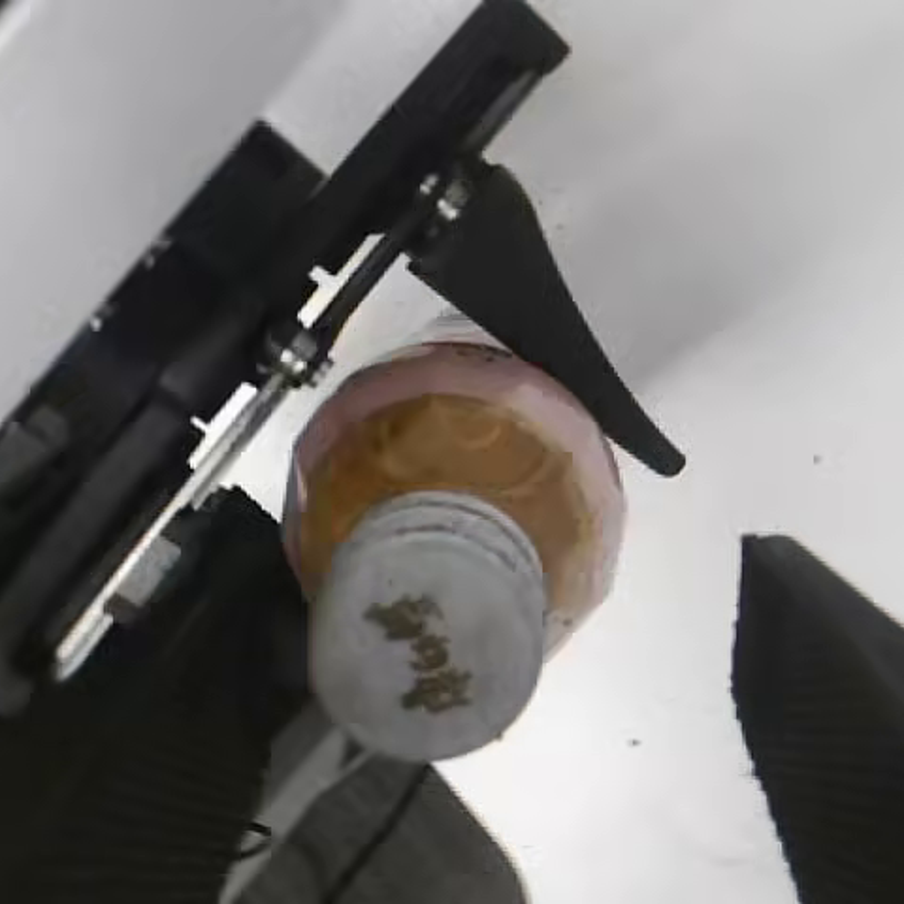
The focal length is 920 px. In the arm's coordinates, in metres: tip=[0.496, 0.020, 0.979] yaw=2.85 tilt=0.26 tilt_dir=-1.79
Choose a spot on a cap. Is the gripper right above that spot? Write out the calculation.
Cap: pixel (428, 624)
Spot straight below the gripper: (508, 610)
Error right in the image ≈ -0.010 m
Error up in the image ≈ 0.002 m
Image right, in the arm's axes = (cos(yaw), sin(yaw)) = (cos(2.85), sin(2.85)) = (-0.958, 0.287)
Image up, in the arm's axes = (-sin(yaw), cos(yaw)) = (-0.287, -0.958)
Move = error right × image right + error up × image up = -0.010 × (-0.958, 0.287) + 0.002 × (-0.287, -0.958) = (0.009, -0.005) m
Target = tip + move = (0.496, 0.020) + (0.009, -0.005) = (0.505, 0.015) m
Length of the move = √(0.009² + (-0.005)²) = 0.010 m
Lined up (within 0.02 m)? 0.010 < 0.02, so yes
